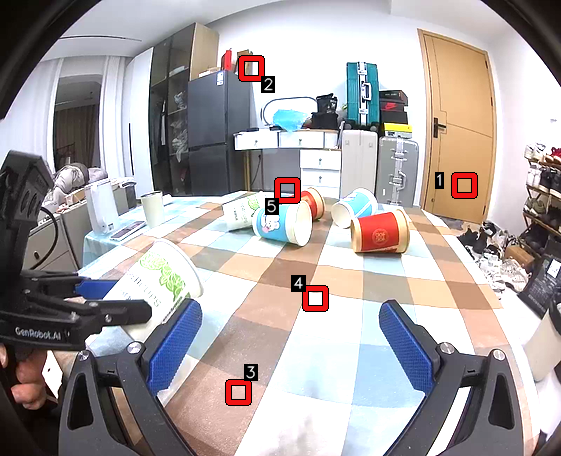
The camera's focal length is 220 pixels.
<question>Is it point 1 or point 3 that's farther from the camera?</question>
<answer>point 1</answer>
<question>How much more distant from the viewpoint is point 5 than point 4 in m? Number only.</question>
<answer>2.10</answer>
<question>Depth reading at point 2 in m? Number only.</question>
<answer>1.92</answer>
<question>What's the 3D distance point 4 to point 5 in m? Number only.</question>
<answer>2.20</answer>
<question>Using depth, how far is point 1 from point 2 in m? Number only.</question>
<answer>2.90</answer>
